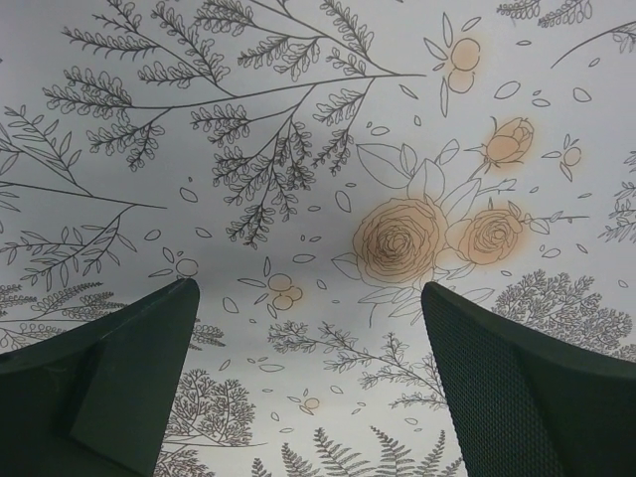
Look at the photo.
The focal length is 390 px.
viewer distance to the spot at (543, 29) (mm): 131
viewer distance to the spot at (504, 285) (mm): 178
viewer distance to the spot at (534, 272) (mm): 177
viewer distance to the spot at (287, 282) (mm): 160
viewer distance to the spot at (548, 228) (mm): 167
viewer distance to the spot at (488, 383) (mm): 93
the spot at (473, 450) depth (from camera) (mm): 101
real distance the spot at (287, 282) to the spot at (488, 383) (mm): 86
